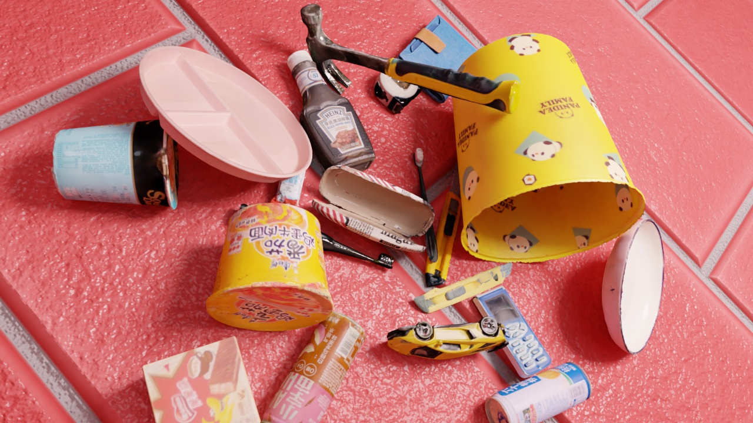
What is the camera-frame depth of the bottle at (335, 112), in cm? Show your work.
Edge pixels: (307, 51), (345, 165)
Real size across the line of sight ≈ 17.2 cm
Size in pixels = √((345 - 307)² + (165 - 51)²) = 120 px
Focal length ≈ 540 px
Distance from the camera = focal length · real size / size in pixels = 540 · 17.2 / 120 = 77.4 cm
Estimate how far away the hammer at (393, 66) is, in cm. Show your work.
Edge pixels: (302, 21), (515, 103)
Real size across the line of sight ≈ 30.6 cm
Size in pixels = √((515 - 302)² + (103 - 21)²) = 228 px
Distance from the camera = focal length · real size / size in pixels = 540 · 30.6 / 228 = 72.5 cm
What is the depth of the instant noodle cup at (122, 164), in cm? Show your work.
Edge pixels: (52, 164), (178, 164)
Real size across the line of sight ≈ 14.5 cm
Size in pixels = 178 - 52 = 126 px
Distance from the camera = focal length · real size / size in pixels = 540 · 14.5 / 126 = 62.1 cm
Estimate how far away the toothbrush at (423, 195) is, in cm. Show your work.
Edge pixels: (418, 147), (434, 262)
Real size across the line of sight ≈ 16.5 cm
Size in pixels = √((434 - 418)² + (262 - 147)²) = 116 px
Distance from the camera = focal length · real size / size in pixels = 540 · 16.5 / 116 = 76.8 cm
